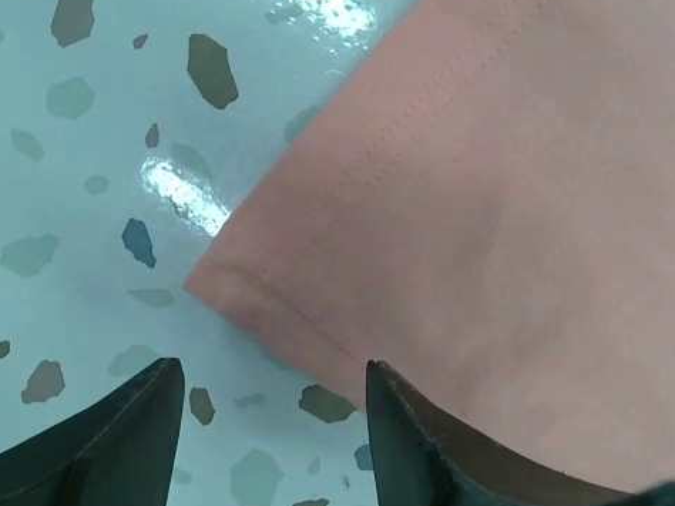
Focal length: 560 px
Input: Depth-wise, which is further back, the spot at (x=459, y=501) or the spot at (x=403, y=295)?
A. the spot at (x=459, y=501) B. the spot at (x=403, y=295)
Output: B
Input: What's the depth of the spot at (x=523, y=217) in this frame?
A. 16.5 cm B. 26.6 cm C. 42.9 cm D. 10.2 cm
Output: A
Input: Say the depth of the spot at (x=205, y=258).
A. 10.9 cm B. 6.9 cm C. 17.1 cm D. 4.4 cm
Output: C
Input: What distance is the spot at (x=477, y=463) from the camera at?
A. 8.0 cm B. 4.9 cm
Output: A
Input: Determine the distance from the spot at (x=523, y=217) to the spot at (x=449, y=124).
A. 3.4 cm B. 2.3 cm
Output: A
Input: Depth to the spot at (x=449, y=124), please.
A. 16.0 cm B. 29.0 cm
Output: A
